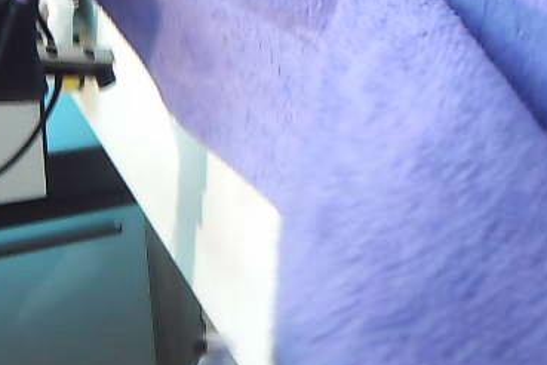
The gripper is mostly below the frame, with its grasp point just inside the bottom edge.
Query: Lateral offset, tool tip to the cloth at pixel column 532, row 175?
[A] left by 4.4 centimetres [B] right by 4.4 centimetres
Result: [B]
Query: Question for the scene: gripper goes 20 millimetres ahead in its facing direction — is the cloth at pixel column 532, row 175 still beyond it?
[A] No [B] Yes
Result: [B]
